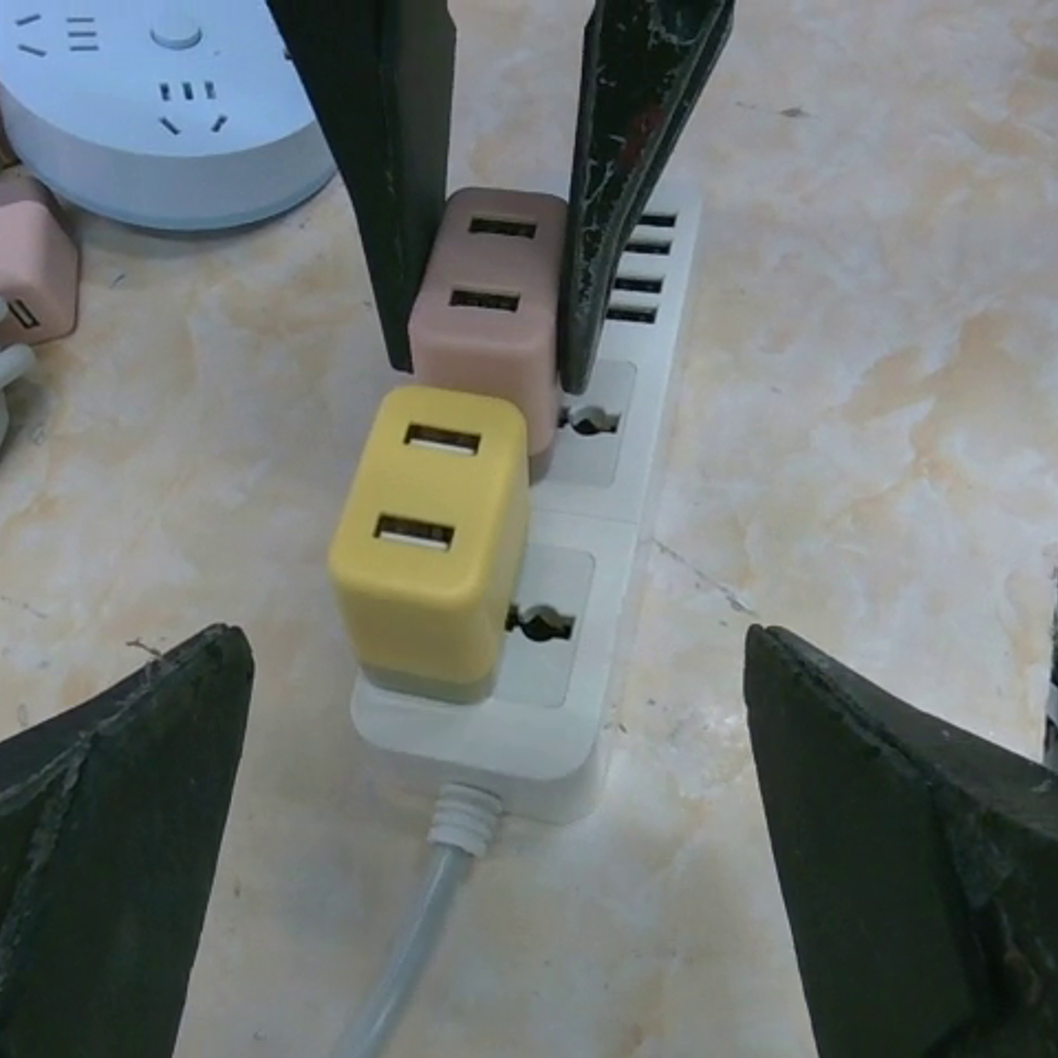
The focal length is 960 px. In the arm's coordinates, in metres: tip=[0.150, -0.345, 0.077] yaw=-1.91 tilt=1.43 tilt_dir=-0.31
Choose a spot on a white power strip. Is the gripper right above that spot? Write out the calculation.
White power strip: at (514, 743)
Where the gripper would land: (525, 727)
Gap right in the image ≈ -0.002 m
Gap up in the image ≈ -0.004 m
Image right, in the arm's axes = (cos(yaw), sin(yaw)) = (cos(-1.91), sin(-1.91)) = (-0.333, -0.943)
Image up, in the arm's axes = (-sin(yaw), cos(yaw)) = (0.943, -0.333)
Move = gap right * image right + gap up * image up = -0.002 * (-0.333, -0.943) + (-0.004) * (0.943, -0.333) = (-0.003, 0.003) m
New position = tip + move = (0.150, -0.345) + (-0.003, 0.003) = (0.147, -0.342) m
Length of the move = sqrt((-0.003)^2 + 0.003^2) = 0.004 m
Lined up (within 0.02 m)? 0.004 < 0.02, so yes
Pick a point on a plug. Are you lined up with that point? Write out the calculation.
Plug: at (435, 512)
Where the gripper would land: (525, 727)
Gap right in the image ≈ -0.008 m
Gap up in the image ≈ 0.019 m
Image right, in the arm's axes = (cos(yaw), sin(yaw)) = (cos(-1.91), sin(-1.91)) = (-0.333, -0.943)
Image up, in the arm's axes = (-sin(yaw), cos(yaw)) = (0.943, -0.333)
Move = gap right * image right + gap up * image up = -0.008 * (-0.333, -0.943) + 0.019 * (0.943, -0.333) = (0.021, 0.001) m
New position = tip + move = (0.150, -0.345) + (0.021, 0.001) = (0.171, -0.344) m
Length of the move = sqrt(0.021^2 + 0.001^2) = 0.021 m
Lined up (within 0.02 m)? 0.021 >= 0.02, so no
